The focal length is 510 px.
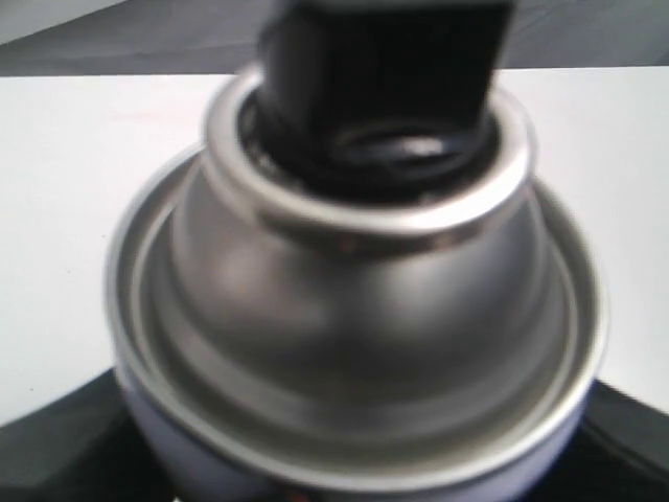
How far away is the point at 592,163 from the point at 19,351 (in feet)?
1.122

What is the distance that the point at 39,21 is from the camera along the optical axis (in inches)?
22.07

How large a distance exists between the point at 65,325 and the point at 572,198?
11.36 inches

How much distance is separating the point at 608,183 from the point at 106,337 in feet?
0.998

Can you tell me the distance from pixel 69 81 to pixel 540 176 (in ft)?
1.037

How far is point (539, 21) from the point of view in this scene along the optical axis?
0.693m

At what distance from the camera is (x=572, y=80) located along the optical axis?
40.1 cm

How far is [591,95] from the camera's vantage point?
1.279 feet

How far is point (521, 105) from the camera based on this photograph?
37.2 cm

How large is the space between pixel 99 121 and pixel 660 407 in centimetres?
34.2

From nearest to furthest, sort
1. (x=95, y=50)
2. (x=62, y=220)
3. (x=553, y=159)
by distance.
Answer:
(x=62, y=220) → (x=553, y=159) → (x=95, y=50)

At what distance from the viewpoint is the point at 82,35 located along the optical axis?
593mm

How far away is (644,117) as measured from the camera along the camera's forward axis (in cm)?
37.7

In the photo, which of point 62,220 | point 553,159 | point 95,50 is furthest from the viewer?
point 95,50

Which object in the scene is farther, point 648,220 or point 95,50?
point 95,50

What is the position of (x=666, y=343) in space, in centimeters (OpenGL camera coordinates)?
(16.6, -5.8, -25.9)

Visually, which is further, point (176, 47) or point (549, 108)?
point (176, 47)

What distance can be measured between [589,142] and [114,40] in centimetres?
52.1

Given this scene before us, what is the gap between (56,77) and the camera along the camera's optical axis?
34.8 centimetres

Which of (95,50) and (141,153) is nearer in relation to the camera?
(141,153)

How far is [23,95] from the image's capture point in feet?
1.095

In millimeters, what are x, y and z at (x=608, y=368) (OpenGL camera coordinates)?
(132, -67, -249)

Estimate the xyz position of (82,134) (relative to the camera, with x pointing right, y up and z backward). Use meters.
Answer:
(-0.153, 0.057, -0.316)
